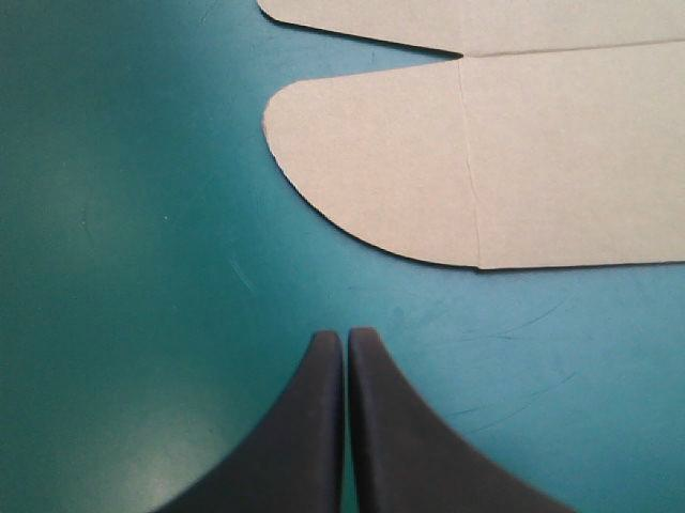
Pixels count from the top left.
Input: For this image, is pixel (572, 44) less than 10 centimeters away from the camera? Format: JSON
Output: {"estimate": false}
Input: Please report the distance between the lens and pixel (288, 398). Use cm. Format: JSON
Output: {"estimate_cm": 8.7}
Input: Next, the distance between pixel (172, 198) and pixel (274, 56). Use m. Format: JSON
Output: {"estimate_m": 0.083}
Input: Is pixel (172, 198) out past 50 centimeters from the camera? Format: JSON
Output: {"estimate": false}
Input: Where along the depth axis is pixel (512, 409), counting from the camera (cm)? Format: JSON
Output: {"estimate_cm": 20.2}
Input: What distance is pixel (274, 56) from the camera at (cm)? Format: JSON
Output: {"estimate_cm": 25.3}
